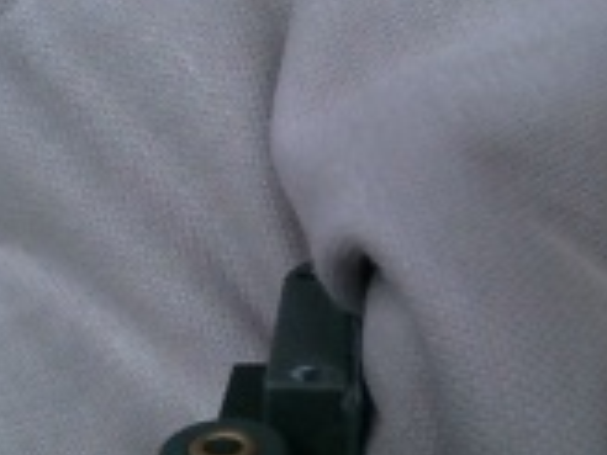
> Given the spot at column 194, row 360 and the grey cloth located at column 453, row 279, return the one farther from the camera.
spot at column 194, row 360
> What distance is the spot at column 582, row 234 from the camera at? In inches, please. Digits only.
3.1
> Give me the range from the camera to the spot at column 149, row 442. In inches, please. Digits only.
3.7
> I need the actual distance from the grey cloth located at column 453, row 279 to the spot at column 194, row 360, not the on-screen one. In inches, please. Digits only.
1.5
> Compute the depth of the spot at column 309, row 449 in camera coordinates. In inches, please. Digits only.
2.9
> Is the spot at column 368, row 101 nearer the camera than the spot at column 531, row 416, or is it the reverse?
spot at column 531, row 416
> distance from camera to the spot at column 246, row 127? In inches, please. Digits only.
4.3
